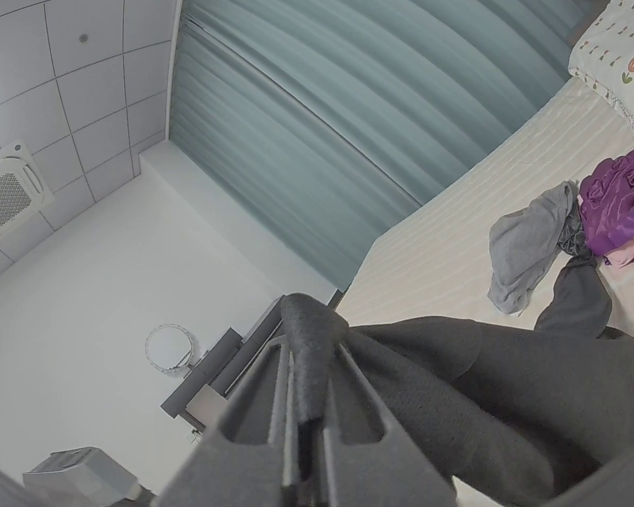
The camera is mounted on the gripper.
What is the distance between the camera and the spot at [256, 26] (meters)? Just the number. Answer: 1.5
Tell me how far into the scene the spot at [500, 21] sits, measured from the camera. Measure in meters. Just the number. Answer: 0.9
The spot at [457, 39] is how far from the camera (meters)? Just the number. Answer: 1.1
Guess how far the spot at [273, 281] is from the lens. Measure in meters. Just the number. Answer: 3.0
